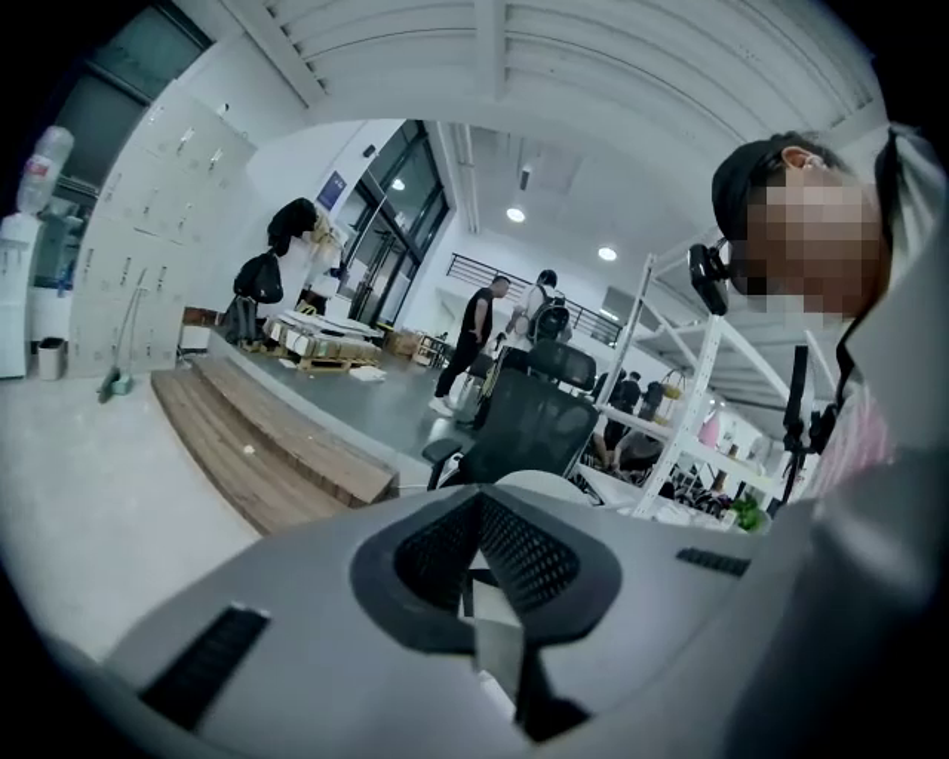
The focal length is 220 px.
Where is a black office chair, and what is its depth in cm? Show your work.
Location: (521, 421)
Edge pixels: (491, 406), (580, 451)
Size in the image = sqrt((580 - 491)**2 + (451 - 406)**2) = 100 px
Physical size ~ 46.3 cm
Distance from the camera = focal length * physical size / size in the image = 220 * 46.3 / 100 = 101.9 cm
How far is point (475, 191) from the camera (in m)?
4.750
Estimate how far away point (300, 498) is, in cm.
76.8
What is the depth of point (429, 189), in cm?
429.3
